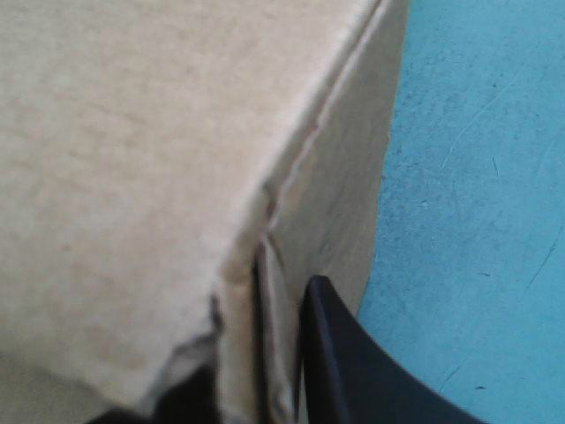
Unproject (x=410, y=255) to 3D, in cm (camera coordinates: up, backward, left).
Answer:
(-3.6, -24.5, -7.2)

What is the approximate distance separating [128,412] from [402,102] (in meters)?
0.26

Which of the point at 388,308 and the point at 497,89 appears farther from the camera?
the point at 497,89

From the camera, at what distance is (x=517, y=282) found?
0.23 m

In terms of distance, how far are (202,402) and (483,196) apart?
0.23m

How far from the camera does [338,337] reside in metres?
0.09

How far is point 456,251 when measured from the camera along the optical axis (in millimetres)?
242

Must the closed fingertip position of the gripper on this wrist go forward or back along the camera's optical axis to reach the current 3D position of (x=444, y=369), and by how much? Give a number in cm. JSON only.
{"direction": "forward", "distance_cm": 9.8}

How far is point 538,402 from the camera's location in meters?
0.21

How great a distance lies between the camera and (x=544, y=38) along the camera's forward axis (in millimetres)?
285

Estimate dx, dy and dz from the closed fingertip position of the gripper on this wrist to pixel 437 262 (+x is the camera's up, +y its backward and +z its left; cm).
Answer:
(-0.7, -11.8, -8.4)

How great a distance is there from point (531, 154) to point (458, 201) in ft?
0.17

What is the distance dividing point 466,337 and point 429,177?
3.57 inches

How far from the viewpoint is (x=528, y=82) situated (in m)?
0.28

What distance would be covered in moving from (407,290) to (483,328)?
0.04m

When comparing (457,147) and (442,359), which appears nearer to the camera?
(442,359)

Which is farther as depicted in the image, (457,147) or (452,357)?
(457,147)

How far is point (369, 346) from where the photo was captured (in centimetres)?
8.3

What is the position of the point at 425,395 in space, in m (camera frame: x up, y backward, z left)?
(-0.031, -0.067, -0.022)

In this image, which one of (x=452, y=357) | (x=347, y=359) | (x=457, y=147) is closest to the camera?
(x=347, y=359)

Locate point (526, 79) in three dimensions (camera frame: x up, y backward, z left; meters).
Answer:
(0.070, -0.276, -0.154)

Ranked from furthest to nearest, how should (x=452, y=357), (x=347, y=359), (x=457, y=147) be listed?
(x=457, y=147) > (x=452, y=357) > (x=347, y=359)

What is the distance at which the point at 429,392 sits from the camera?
0.225 feet

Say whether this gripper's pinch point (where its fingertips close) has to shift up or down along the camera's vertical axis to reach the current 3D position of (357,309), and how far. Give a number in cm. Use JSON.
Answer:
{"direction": "down", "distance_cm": 3.0}

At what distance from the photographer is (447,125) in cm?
27.3

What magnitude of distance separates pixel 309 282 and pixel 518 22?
0.895 ft

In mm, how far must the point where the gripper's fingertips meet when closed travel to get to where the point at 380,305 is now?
129
